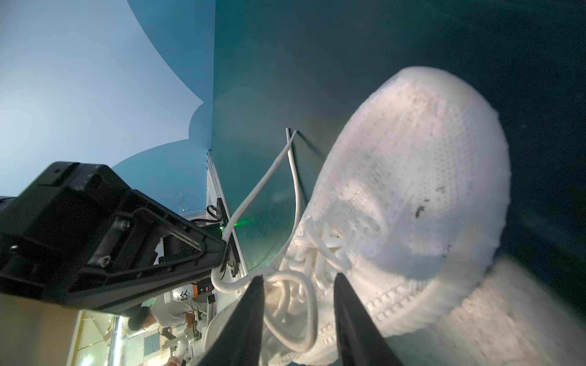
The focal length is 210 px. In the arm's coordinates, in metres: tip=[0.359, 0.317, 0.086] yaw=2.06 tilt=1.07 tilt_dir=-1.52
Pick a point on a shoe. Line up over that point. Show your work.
Shoe: pixel (401, 223)
Where the gripper would land: (342, 265)
Offset right in the picture ≈ 0.026 m
Offset up in the picture ≈ 0.028 m
Picture right, in the arm's axes = (cos(yaw), sin(yaw)) = (cos(2.06), sin(2.06)) = (-0.470, 0.883)
Picture up, in the arm's axes = (-sin(yaw), cos(yaw)) = (-0.883, -0.470)
Move = offset right · picture right + offset up · picture up = 0.026 · (-0.470, 0.883) + 0.028 · (-0.883, -0.470) = (-0.037, 0.010) m
Target = tip + move = (0.359, 0.317) + (-0.037, 0.010) = (0.322, 0.327) m
Distance to move = √((-0.037)² + 0.010²) = 0.038 m
Lined up before moving (within 0.02 m)? 0.038 ≥ 0.02, so no
